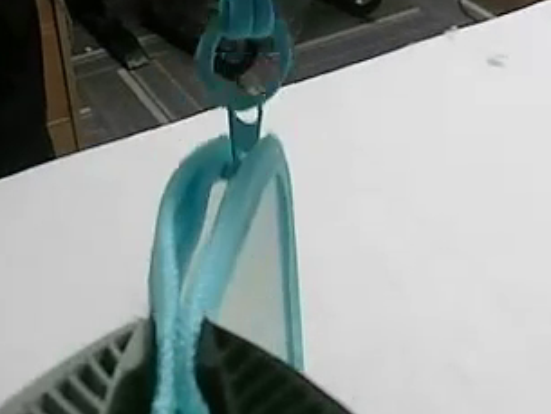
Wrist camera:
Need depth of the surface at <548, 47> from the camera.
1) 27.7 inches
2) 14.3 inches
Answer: 1
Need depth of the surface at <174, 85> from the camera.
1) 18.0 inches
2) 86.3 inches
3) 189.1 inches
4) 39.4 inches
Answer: 2
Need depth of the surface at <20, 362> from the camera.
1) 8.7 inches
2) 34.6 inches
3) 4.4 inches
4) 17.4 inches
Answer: 4
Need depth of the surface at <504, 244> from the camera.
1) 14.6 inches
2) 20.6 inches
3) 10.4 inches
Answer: 2
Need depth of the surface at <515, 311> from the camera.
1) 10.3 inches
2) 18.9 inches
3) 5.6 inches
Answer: 2
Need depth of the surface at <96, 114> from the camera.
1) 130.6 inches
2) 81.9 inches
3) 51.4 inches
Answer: 2
